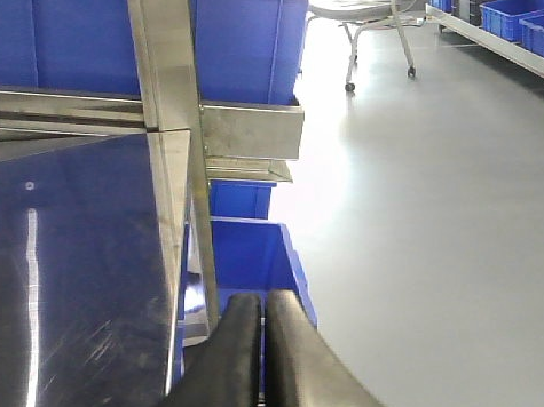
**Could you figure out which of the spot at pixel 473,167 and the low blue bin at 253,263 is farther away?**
the spot at pixel 473,167

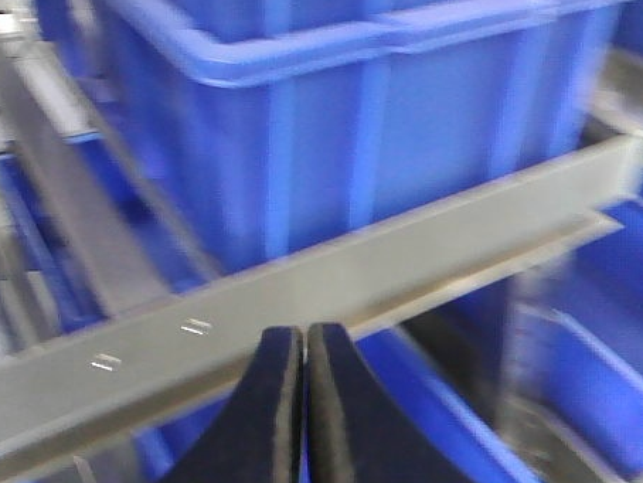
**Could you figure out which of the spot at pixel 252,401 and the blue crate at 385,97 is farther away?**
the blue crate at 385,97

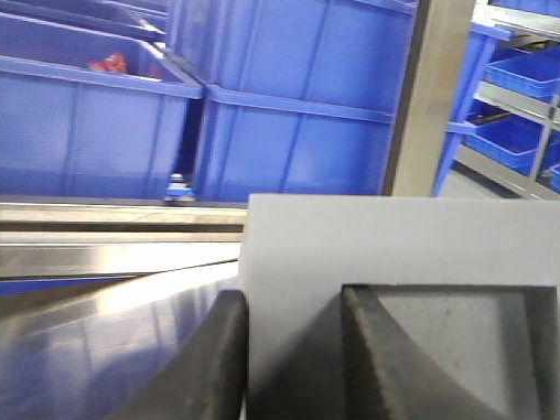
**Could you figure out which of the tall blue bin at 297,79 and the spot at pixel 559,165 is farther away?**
the spot at pixel 559,165

